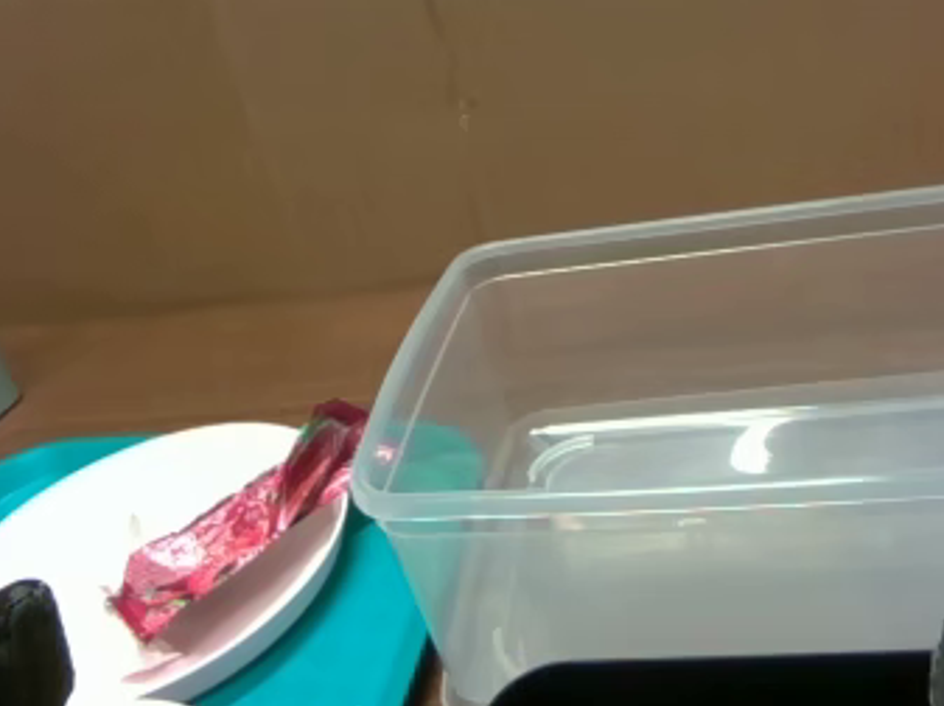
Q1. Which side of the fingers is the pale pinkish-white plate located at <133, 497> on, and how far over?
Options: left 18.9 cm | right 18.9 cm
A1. left 18.9 cm

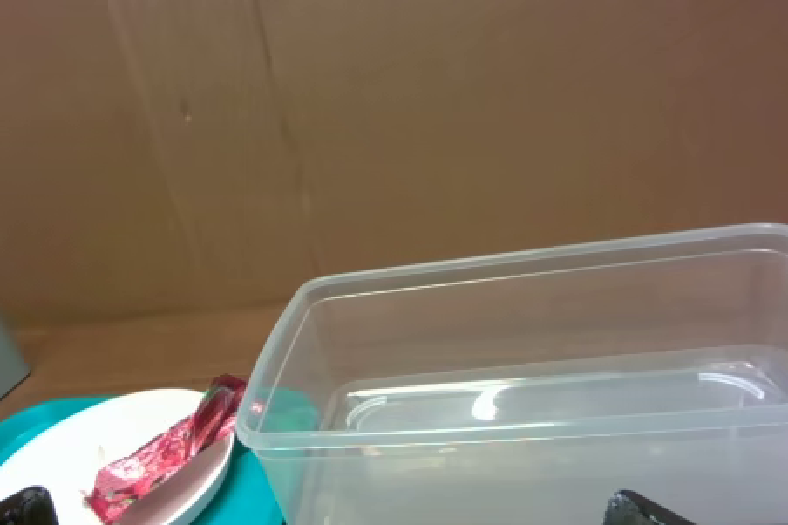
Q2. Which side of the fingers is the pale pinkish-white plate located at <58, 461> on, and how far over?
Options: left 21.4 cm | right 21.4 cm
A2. left 21.4 cm

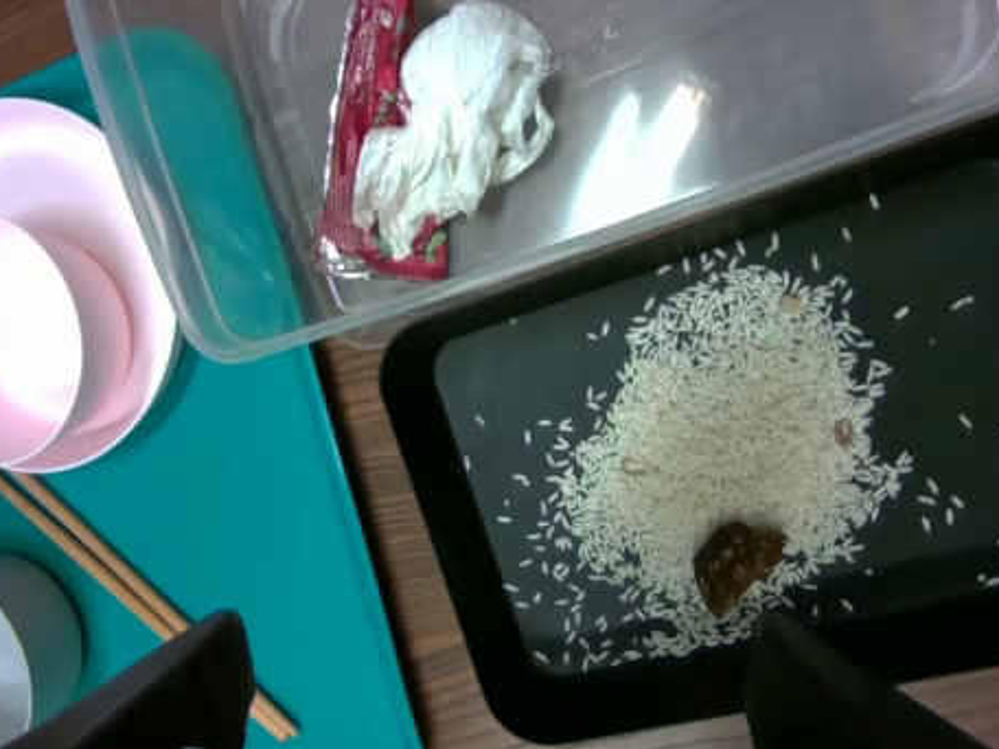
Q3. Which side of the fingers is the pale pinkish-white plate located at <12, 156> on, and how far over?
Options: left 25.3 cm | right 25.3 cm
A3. left 25.3 cm

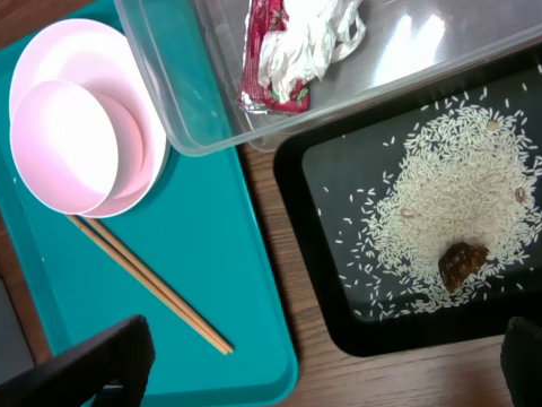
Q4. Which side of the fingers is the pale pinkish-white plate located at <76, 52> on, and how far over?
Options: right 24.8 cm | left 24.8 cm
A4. left 24.8 cm

